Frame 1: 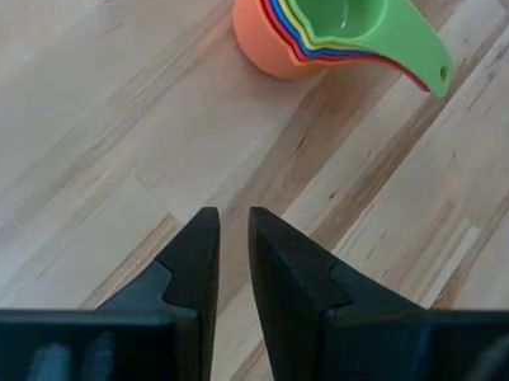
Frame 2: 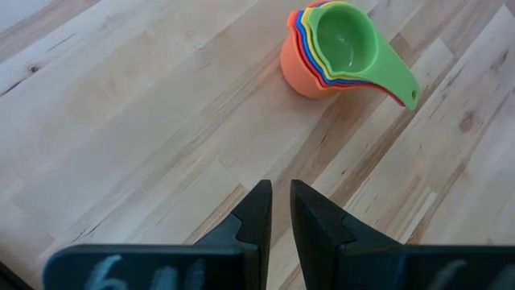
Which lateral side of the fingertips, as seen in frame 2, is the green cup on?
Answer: right
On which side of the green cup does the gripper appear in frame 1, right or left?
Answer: left
